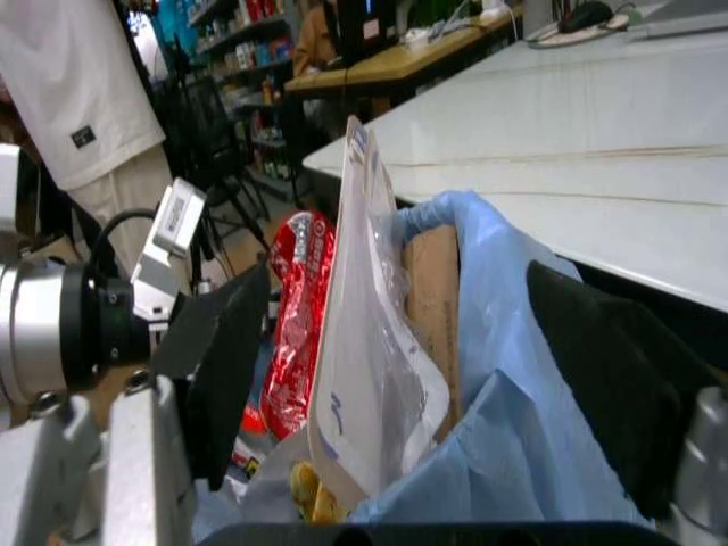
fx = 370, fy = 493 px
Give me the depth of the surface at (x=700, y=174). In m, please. Close to 0.31 m.
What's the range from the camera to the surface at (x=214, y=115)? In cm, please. Roughly 329 cm.
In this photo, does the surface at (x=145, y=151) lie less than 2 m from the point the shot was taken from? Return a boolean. true
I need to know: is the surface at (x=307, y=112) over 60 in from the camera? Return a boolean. true
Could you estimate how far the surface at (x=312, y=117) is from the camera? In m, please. 2.18 m from the camera.
